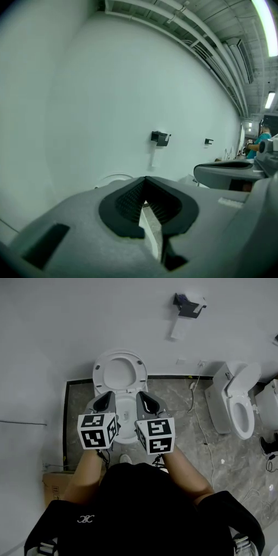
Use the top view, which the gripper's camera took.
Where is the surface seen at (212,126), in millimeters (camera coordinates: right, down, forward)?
(1491, -258, 1294)

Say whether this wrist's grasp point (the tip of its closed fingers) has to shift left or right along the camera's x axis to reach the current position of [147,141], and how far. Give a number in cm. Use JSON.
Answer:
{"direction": "right", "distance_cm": 8.3}

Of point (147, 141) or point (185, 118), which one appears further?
point (185, 118)

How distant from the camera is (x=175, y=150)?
3.314 feet

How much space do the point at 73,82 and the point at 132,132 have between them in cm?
73.1

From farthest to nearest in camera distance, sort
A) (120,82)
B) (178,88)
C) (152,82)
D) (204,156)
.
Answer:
(204,156), (178,88), (152,82), (120,82)

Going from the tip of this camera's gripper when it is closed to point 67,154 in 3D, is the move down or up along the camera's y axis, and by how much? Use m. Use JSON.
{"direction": "down", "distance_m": 0.090}

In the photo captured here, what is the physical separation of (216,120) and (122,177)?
6.627 feet

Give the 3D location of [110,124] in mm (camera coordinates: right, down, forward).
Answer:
(-256, -134, 708)

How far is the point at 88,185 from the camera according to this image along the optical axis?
718 mm

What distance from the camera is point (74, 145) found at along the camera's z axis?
2.063 ft

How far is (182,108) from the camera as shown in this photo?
949mm

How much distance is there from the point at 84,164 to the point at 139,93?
872 millimetres

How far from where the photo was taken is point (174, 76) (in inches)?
33.10

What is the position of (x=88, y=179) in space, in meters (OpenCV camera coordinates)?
(-0.509, 0.404, 0.711)

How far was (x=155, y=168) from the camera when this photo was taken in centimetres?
94.7

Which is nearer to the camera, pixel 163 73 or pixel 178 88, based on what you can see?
pixel 163 73

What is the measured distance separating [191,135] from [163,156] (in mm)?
578

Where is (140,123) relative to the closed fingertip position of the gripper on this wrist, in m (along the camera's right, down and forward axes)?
(-0.004, -0.206, 0.687)

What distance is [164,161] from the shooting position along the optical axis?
0.968 m

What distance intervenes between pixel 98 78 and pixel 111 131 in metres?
0.510

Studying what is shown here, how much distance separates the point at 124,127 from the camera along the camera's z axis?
75.5 cm

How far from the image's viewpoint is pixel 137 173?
2.883ft

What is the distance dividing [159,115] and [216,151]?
181.9 cm

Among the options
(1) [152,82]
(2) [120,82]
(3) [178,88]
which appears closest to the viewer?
(2) [120,82]

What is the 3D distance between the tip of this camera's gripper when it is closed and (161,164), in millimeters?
928

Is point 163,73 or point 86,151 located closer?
point 86,151
